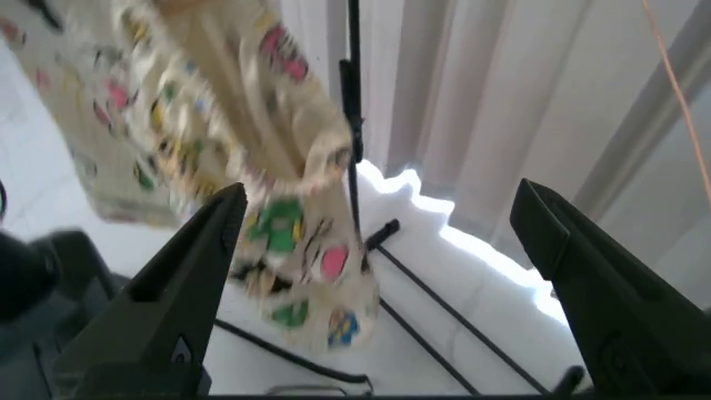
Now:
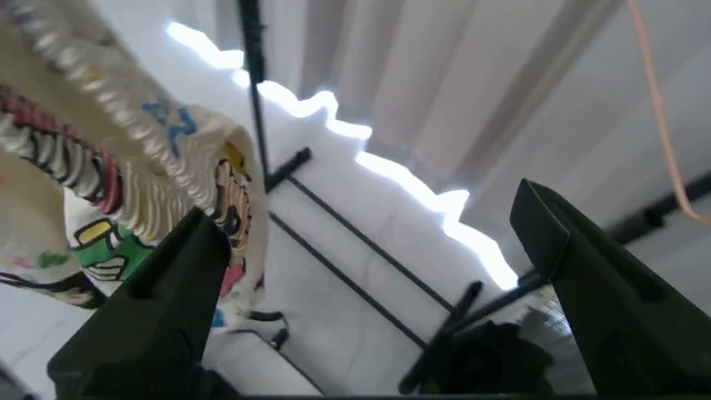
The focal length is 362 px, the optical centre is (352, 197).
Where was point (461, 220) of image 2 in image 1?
[553, 295]
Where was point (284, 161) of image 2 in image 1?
[373, 232]
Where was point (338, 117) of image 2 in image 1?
[422, 193]
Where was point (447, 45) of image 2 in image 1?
[525, 125]
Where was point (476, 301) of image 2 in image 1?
[576, 389]
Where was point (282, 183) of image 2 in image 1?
[371, 253]
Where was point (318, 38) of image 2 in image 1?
[405, 124]
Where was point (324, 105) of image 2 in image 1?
[408, 182]
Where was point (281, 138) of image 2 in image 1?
[371, 211]
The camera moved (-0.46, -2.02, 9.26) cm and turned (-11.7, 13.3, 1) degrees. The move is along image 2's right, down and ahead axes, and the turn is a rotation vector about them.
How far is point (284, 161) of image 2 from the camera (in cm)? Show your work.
Match in image 1: (373, 232)
Lens distortion: small
Corrected for the turn = (373, 232) rotated by (11.7, -13.3, -1) degrees = (288, 158)
Disparity in x = 288 - 284 = 4 px, too small to triangulate
Depth by eye: about 123.6 cm
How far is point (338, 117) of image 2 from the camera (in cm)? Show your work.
Match in image 1: (422, 193)
Lens distortion: small
Corrected for the turn = (422, 193) rotated by (11.7, -13.3, -1) degrees = (337, 118)
Disparity in x = 337 - 338 = -1 px, too small to triangulate
Depth by eye: about 134.6 cm
